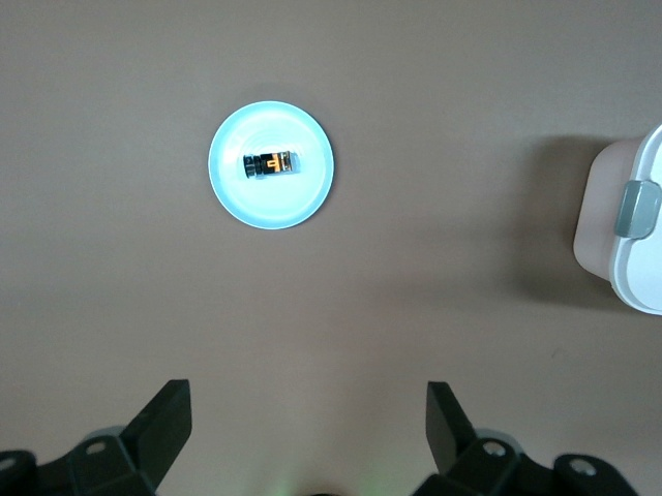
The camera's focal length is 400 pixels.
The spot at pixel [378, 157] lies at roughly 59.4 cm from the camera.
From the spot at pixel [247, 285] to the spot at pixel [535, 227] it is 45.2 cm.
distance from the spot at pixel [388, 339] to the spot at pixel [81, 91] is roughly 60.2 cm
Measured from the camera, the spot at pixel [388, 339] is 64.4 cm away.
